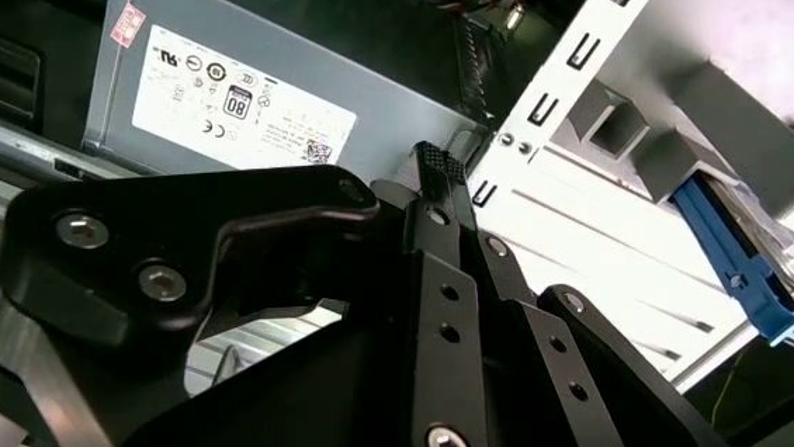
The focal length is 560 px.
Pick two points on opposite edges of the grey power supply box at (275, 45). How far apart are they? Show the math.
Actual span ≈ 16.0 cm
Edges: (102, 39), (474, 54)
Span in the image = √((474 - 102)² + (54 - 39)²) = 372 px
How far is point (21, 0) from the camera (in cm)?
31.7
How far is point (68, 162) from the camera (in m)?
0.21
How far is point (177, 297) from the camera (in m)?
0.07
